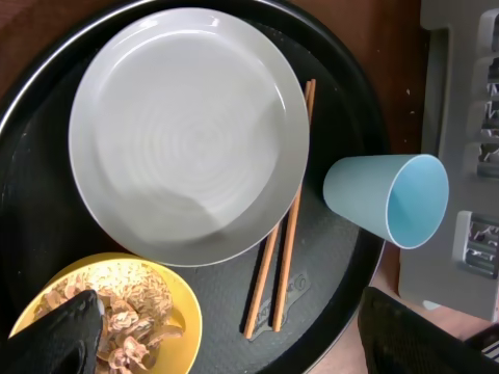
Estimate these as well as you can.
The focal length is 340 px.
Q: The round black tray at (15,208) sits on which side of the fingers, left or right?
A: Left.
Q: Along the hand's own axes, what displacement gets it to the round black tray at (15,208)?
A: Left 14.1 cm, down 3.5 cm, forward 11.9 cm.
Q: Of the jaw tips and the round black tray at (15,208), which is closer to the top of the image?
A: The round black tray at (15,208).
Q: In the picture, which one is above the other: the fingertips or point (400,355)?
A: The fingertips.
